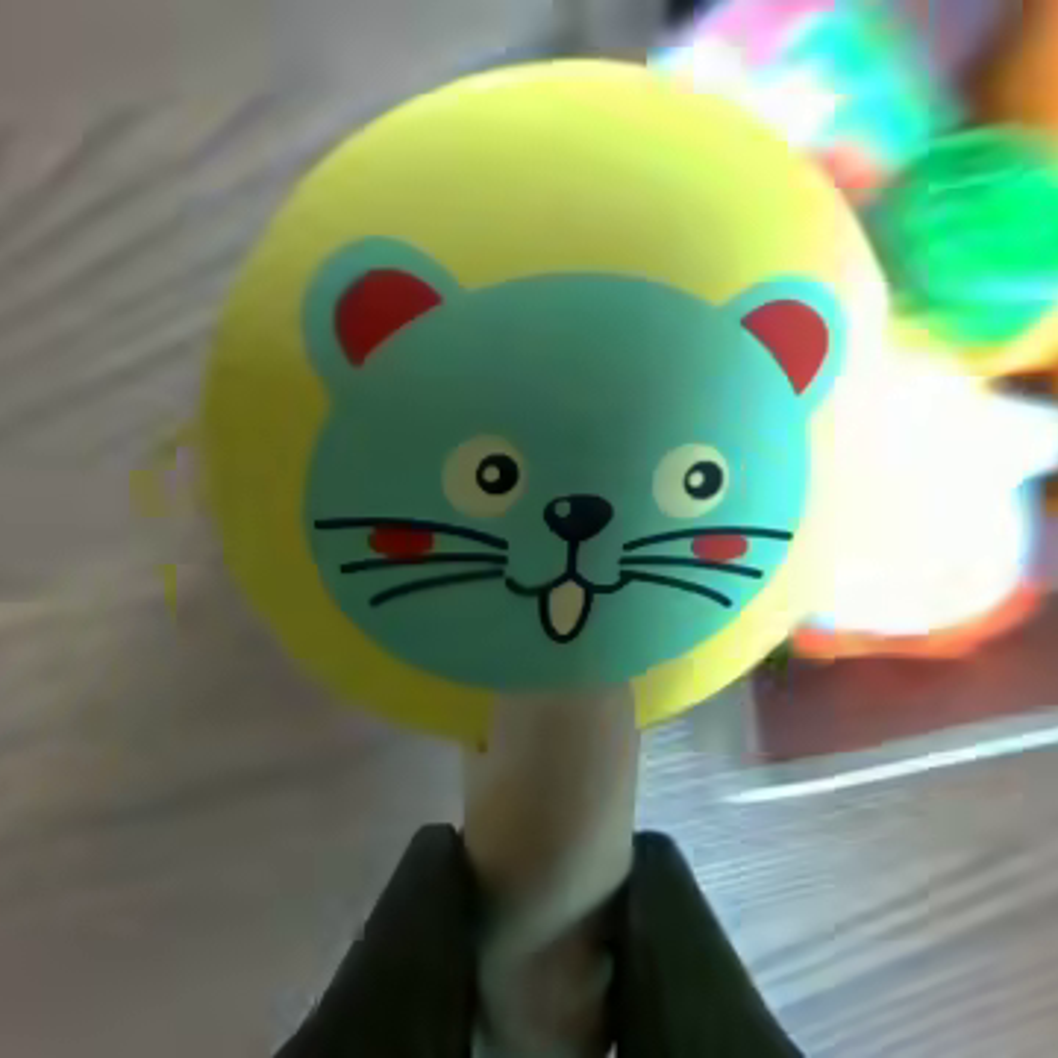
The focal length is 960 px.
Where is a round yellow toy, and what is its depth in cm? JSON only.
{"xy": [556, 310], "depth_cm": 7.2}
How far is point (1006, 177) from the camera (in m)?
0.21
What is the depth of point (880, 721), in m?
0.24
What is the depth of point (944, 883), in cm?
32.3
